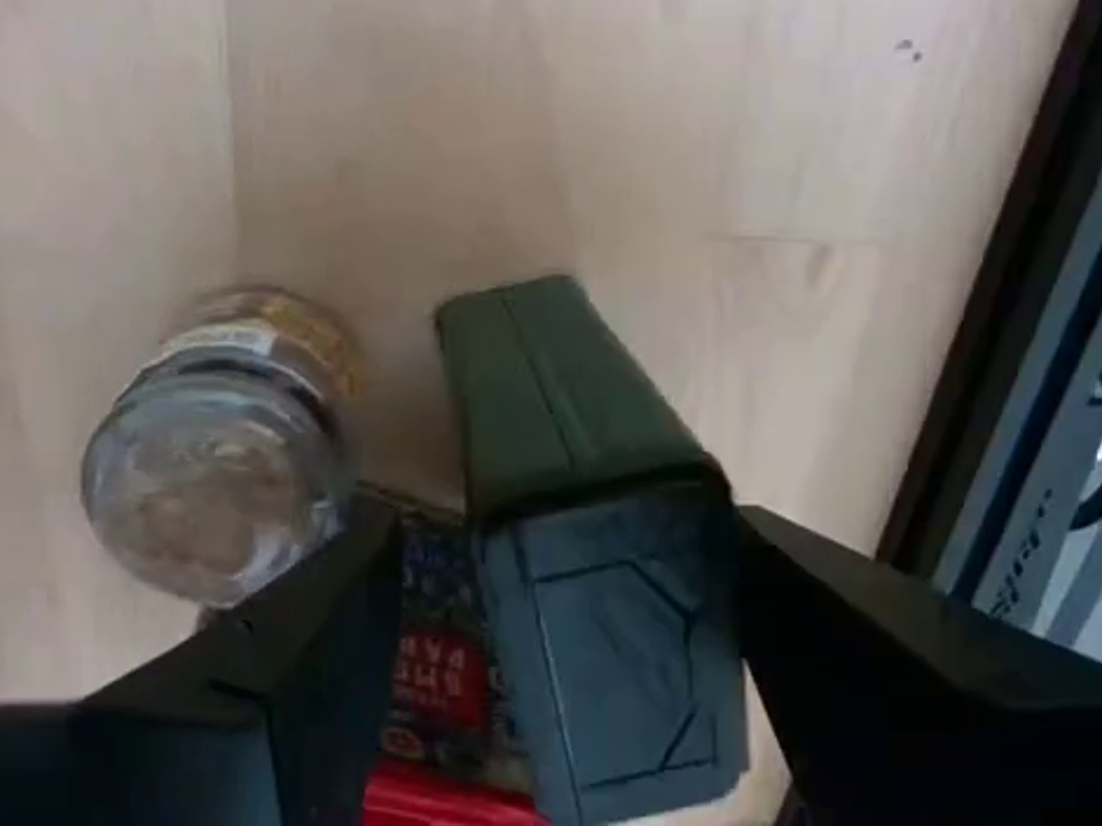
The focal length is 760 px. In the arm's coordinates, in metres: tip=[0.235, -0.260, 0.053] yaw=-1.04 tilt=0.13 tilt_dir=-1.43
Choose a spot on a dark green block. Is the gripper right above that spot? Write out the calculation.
Dark green block: pixel (600, 497)
Spot straight below the gripper: (555, 536)
Gap right in the picture: about -0.001 m
Gap up in the picture: about 0.019 m
Picture right, in the arm's axes = (cos(yaw), sin(yaw)) = (cos(-1.04), sin(-1.04)) = (0.506, -0.862)
Picture up, in the arm's axes = (-sin(yaw), cos(yaw)) = (0.862, 0.506)
Move = gap right * picture right + gap up * picture up = -0.001 * (0.506, -0.862) + 0.019 * (0.862, 0.506) = (0.016, 0.010) m
Goal = tip + move = (0.235, -0.260) + (0.016, 0.010) = (0.251, -0.250) m
Distance to move = sqrt(0.016^2 + 0.010^2) = 0.019 m
Lined up (within 0.02 m)? 0.019 < 0.02, so yes
